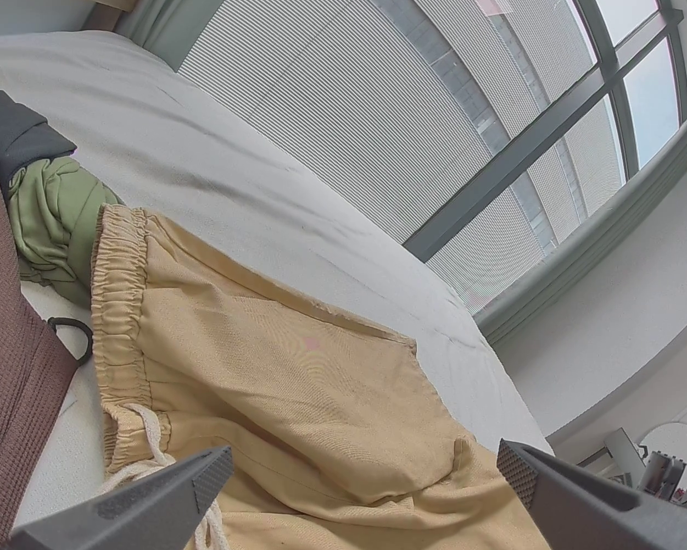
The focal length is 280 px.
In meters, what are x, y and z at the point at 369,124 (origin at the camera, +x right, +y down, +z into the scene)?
(0.098, -0.590, 1.057)

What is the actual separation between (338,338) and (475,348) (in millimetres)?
772

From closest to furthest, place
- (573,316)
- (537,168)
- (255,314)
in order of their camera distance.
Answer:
(255,314) < (537,168) < (573,316)

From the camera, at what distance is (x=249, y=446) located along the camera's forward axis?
14.6cm

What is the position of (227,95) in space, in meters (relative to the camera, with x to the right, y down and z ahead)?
(-0.420, -0.651, 0.915)

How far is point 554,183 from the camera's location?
4.137 ft

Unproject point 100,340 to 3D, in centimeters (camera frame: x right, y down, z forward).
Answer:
(-12.6, 3.1, 11.9)

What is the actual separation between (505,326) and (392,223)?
1.21m

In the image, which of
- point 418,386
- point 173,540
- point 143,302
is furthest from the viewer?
point 418,386

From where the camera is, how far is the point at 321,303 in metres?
0.37

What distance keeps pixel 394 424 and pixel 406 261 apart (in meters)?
0.84

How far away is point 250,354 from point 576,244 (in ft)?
6.77

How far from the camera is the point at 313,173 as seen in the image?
43.99 inches

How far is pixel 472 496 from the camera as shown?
21.3 cm

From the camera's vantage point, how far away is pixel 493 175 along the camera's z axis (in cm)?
118.3

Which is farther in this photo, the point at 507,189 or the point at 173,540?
the point at 507,189

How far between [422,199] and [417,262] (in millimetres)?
307

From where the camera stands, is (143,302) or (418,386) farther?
(418,386)

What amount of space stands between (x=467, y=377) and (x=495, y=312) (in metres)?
1.32

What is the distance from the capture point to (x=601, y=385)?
1.33 metres

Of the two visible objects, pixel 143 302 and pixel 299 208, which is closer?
pixel 143 302

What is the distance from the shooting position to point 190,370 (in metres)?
0.13

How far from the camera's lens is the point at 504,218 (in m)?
1.36
